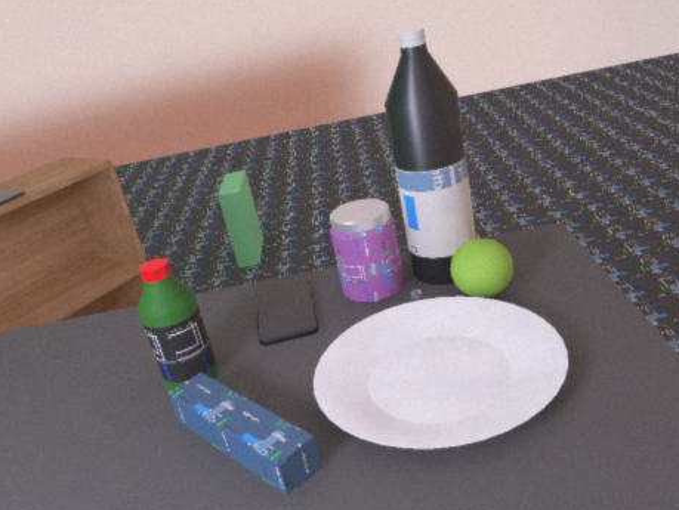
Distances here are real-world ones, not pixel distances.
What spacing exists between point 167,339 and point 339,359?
0.19m

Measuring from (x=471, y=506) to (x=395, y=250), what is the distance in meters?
0.38

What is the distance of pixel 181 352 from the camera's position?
2.479ft

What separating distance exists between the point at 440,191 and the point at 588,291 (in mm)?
209

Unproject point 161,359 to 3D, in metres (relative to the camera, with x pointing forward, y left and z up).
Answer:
(0.764, 0.195, -0.116)

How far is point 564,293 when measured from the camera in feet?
2.65

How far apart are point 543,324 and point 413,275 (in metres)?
0.24

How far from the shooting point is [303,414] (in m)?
0.70

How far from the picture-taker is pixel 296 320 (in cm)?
86.0

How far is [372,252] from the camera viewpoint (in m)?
0.84

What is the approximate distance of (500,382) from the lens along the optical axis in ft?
2.23

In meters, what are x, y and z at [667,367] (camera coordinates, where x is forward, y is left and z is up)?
(0.655, -0.314, -0.107)

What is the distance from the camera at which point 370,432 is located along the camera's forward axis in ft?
2.06

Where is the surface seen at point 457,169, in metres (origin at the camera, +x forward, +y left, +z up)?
(0.827, -0.142, 0.103)

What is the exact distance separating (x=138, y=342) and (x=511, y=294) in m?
0.48

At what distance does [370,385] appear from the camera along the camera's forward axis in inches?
28.21

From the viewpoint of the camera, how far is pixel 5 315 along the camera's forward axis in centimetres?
172.2
